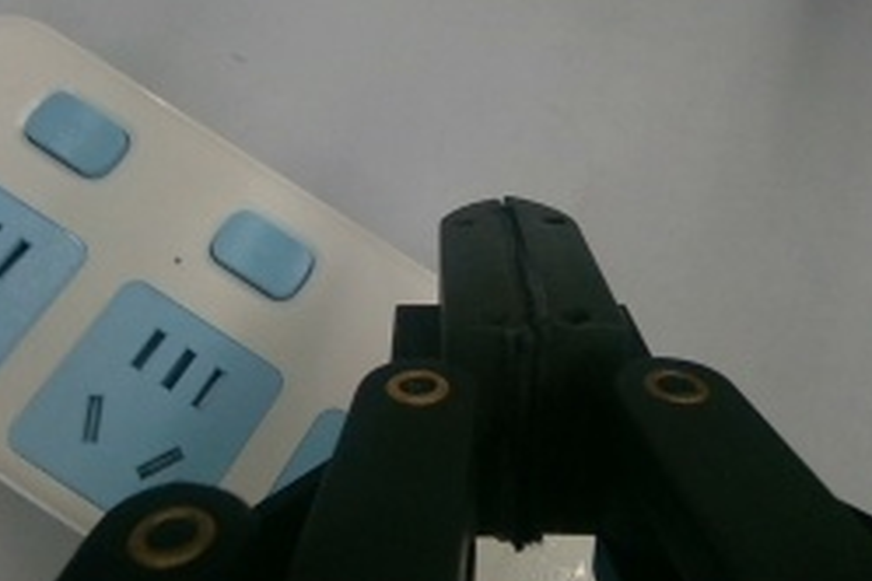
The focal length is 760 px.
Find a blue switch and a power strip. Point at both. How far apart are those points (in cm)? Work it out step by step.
Blue switch: pixel (82, 138), depth ~ 14.4 cm
Power strip: pixel (99, 299), depth ~ 13.6 cm
Gap across the image ~ 3.0 cm
Depth gap = 14.4 - 13.6 = 0.8 cm
Total distance = sqrt(gap across the image**2 + depth gap**2) = sqrt(3.0**2 + 0.8**2) = 3.1 cm
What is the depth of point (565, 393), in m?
0.076
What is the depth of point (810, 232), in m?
0.199
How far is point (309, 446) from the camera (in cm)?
13.3
